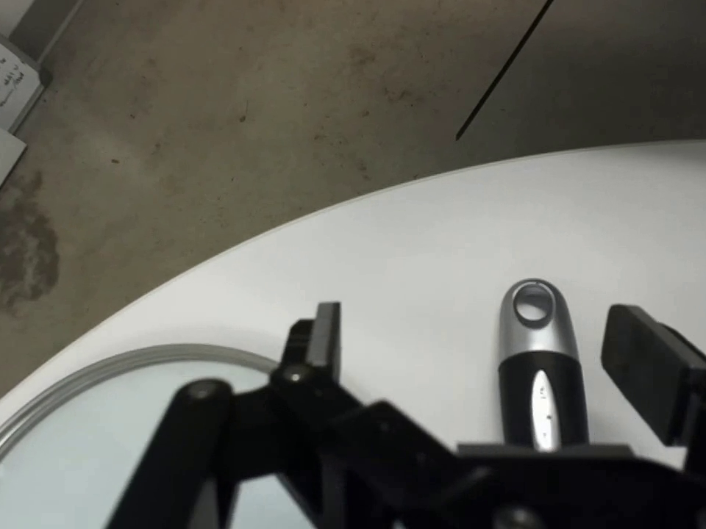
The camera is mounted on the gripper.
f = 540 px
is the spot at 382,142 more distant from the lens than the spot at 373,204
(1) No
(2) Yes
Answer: 2
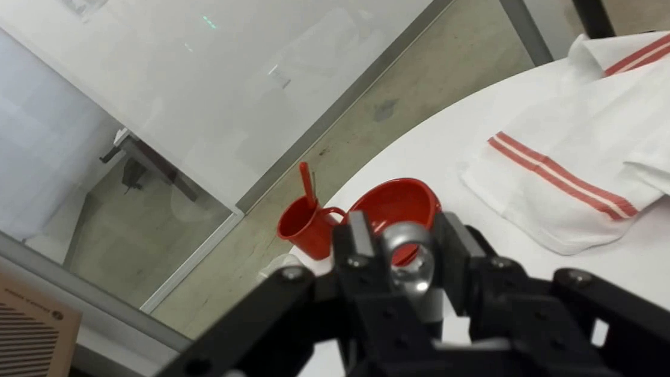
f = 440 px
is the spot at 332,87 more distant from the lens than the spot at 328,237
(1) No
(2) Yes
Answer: 2
